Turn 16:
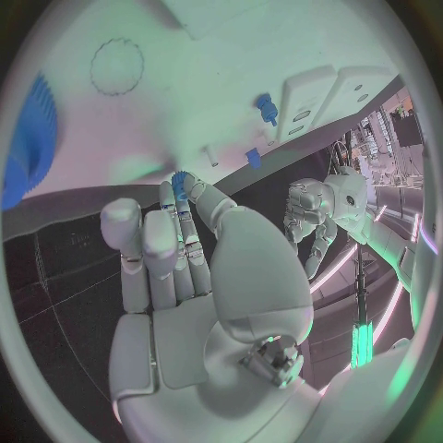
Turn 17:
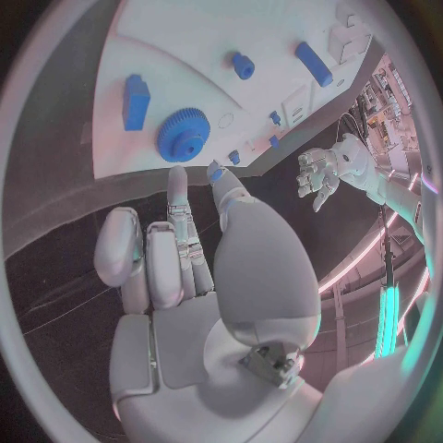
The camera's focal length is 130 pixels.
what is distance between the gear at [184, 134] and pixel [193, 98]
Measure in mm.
29 mm
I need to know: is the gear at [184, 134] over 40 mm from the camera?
yes
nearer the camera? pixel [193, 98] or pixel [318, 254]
pixel [193, 98]
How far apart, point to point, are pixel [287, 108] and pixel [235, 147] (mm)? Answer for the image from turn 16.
80 mm
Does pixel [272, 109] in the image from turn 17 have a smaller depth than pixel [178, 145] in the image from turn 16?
no
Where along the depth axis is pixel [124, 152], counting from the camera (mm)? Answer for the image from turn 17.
95 mm
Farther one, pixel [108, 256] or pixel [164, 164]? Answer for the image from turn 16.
pixel [108, 256]
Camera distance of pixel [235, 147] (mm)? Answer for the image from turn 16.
156 mm
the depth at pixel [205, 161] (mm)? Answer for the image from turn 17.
218 mm
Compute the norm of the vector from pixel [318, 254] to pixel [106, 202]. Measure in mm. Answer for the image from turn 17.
1418 mm
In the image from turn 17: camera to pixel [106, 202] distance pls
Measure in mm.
140 mm
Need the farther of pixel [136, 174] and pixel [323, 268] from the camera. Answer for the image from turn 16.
pixel [323, 268]
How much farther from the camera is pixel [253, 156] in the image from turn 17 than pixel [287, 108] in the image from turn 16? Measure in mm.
246 mm
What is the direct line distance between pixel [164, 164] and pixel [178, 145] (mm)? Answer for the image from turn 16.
27 mm
